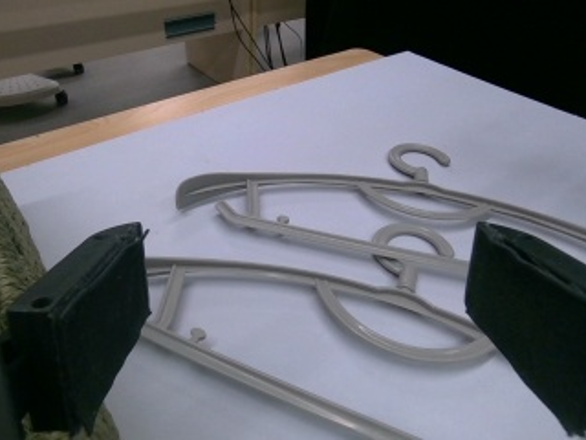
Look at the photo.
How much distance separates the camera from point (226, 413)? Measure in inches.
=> 8.6
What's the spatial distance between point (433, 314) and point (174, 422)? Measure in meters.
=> 0.179
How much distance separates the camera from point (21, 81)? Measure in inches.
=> 61.0
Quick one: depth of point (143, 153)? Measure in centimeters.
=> 40.6
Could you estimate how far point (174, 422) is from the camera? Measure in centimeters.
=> 21.3
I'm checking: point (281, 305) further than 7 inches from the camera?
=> yep
